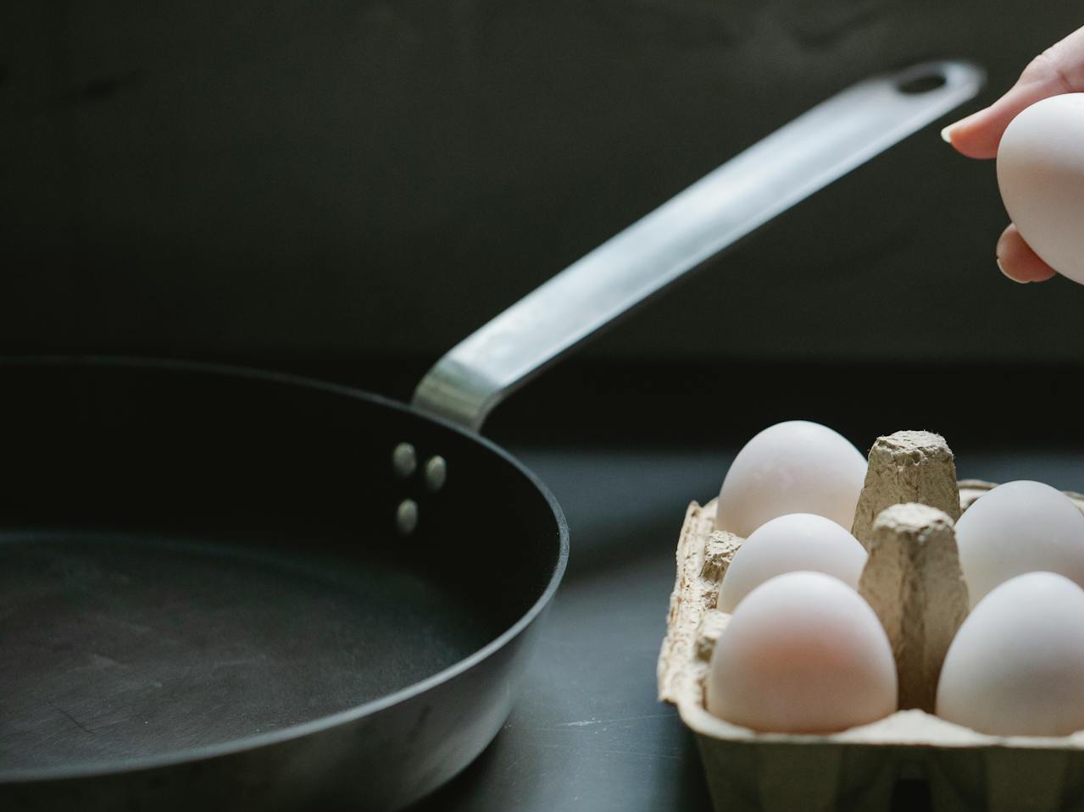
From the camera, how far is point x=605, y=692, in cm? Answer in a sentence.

Point x=605, y=692 has a depth from the camera of 60.2 centimeters.

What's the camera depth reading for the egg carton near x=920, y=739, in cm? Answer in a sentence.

The egg carton near x=920, y=739 is at a depth of 49.4 centimeters.

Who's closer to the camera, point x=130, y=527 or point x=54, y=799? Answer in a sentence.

In the comparison between point x=130, y=527 and point x=54, y=799, the closer to the camera is point x=54, y=799.

